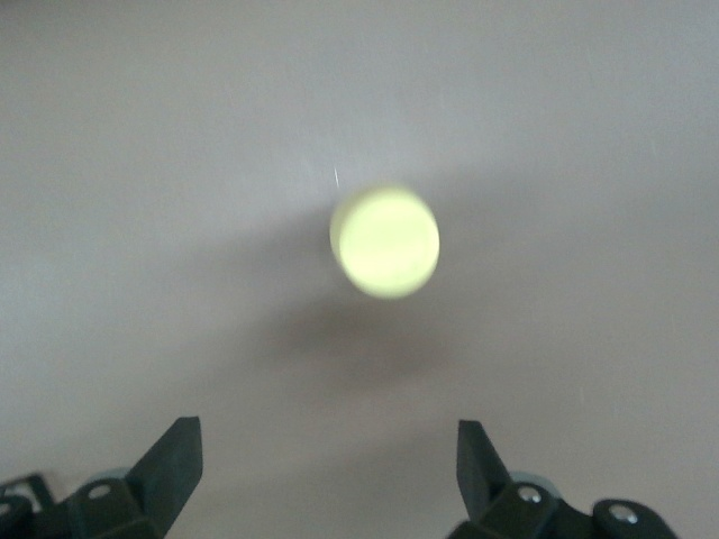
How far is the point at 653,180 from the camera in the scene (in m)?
0.325

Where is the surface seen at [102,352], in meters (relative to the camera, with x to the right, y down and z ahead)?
(-0.201, 0.063, 0.334)

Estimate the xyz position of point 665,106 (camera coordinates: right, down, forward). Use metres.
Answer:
(0.223, -0.122, 0.317)

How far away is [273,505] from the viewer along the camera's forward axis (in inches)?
14.17

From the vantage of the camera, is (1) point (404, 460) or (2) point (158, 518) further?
(1) point (404, 460)

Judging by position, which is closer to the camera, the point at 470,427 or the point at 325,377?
the point at 470,427

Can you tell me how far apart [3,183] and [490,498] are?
1.231 ft

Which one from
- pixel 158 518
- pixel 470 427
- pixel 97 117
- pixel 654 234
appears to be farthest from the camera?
pixel 654 234

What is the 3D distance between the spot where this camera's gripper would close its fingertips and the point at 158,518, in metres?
0.065

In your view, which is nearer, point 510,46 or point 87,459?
point 510,46

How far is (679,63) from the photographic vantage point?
31.2 centimetres

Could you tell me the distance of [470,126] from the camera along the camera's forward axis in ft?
1.035

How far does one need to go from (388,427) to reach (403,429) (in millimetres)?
13

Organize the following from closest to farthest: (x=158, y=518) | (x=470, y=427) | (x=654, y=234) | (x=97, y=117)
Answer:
(x=158, y=518) → (x=470, y=427) → (x=97, y=117) → (x=654, y=234)

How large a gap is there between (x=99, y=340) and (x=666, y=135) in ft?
1.498

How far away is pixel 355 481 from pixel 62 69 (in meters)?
0.380

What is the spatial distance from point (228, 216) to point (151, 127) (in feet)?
0.270

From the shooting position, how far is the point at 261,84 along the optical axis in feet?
1.007

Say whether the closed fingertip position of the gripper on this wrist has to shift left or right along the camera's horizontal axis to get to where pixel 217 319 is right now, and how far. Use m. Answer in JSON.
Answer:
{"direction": "left", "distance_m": 0.100}

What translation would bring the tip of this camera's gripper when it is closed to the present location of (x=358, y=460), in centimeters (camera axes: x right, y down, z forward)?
(0.8, 9.6, 19.2)

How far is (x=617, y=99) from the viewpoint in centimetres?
31.5

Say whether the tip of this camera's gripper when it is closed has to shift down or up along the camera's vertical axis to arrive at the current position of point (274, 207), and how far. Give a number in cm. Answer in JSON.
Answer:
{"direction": "up", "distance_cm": 10.7}

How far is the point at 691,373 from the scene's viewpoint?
0.351 metres

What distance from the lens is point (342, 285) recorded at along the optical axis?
332mm

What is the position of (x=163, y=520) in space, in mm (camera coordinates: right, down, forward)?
(-56, 70, 121)

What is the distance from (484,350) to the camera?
343mm

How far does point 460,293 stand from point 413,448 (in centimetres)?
13.4
